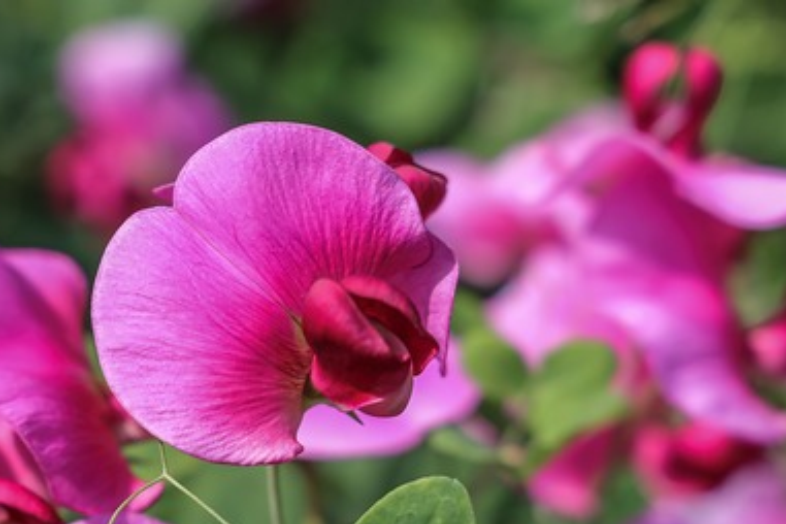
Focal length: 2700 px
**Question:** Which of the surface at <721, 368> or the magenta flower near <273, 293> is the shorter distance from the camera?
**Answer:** magenta flower near <273, 293>

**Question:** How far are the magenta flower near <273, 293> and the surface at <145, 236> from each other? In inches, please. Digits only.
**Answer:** 0.5

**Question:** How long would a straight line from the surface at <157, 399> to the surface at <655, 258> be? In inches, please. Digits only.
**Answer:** 3.6

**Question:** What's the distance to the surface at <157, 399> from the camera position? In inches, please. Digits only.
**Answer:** 8.8

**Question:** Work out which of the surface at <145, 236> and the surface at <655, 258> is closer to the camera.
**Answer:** surface at <145, 236>

